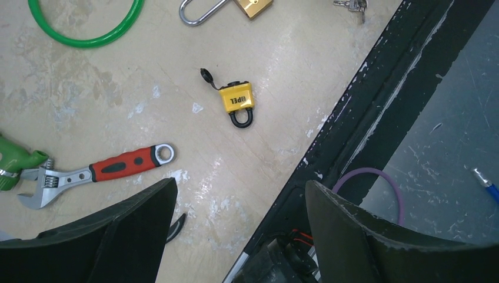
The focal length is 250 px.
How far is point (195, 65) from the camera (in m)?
0.394
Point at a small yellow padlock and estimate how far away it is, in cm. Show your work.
Location: (236, 94)
Edge pixels: (222, 99), (248, 82)
Size in pixels = sqrt((248 - 222)^2 + (99 - 82)^2) = 31 px
Physical size: about 4.4 cm
Depth = focal length * physical size / size in pixels = 250 * 4.4 / 31 = 35.5 cm
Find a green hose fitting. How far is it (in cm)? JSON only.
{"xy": [85, 43], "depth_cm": 38.9}
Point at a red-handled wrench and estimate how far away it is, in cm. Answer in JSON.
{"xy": [137, 161], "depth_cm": 38.2}
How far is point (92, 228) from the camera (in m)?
0.076
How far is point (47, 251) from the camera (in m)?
0.054
